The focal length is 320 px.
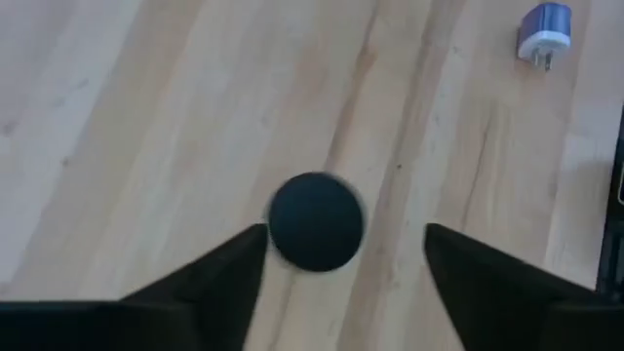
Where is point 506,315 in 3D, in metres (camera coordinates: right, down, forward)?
(0.041, 0.029, 0.068)

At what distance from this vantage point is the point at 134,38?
0.846ft

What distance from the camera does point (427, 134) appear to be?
261mm

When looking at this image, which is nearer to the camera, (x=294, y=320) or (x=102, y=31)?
(x=294, y=320)

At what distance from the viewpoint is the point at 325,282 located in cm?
23.3

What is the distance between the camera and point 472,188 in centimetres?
25.5

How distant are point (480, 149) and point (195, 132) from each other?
0.762 ft

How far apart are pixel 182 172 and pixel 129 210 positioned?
4.7 centimetres

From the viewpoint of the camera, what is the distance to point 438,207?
250 millimetres

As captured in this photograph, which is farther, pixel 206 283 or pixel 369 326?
pixel 369 326

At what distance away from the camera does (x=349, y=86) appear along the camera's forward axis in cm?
26.4

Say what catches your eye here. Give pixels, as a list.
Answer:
- black top cap (316, 221)

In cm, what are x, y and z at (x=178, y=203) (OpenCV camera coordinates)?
(-10.2, 1.8, 23.6)

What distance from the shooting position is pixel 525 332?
0.206 ft

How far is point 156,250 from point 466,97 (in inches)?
10.90

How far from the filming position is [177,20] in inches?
10.38

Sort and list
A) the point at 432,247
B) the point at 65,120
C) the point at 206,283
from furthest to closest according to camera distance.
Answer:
the point at 65,120 > the point at 432,247 > the point at 206,283

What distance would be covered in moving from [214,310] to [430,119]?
0.243 m
